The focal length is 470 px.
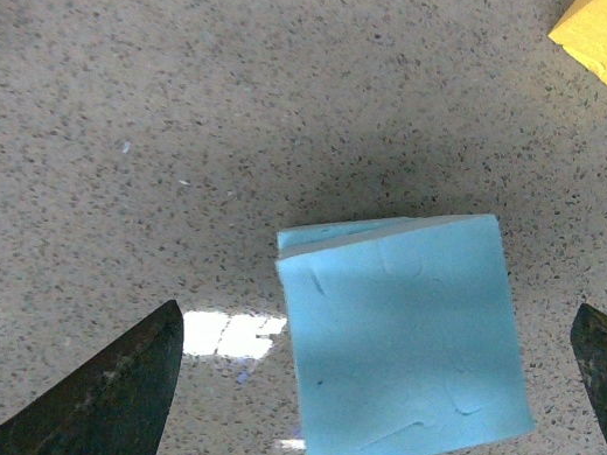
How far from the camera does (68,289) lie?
236 mm

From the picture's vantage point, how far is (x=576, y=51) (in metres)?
0.227

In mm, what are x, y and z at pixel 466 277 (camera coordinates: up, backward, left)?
(-13, -119, -43)

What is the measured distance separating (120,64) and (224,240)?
102mm

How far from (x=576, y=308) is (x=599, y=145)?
0.086m

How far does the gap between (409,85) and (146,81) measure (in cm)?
13.2

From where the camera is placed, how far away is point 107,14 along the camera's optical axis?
0.239 m

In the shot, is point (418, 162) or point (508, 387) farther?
point (418, 162)

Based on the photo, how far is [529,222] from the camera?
232 mm

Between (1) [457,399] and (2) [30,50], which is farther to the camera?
(2) [30,50]

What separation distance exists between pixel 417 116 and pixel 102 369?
0.198m

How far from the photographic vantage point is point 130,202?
237mm

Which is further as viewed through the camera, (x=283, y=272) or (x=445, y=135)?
(x=445, y=135)

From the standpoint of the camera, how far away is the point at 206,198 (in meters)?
0.237

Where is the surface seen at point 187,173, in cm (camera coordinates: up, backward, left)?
(2.7, -23.7, 5.8)

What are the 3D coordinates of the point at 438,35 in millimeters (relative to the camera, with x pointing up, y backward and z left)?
(98, -235, -69)

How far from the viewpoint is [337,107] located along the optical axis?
23.6 cm

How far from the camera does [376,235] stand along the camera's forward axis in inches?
5.04

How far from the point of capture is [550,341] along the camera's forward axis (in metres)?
0.231

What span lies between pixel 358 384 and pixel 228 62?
0.588 feet
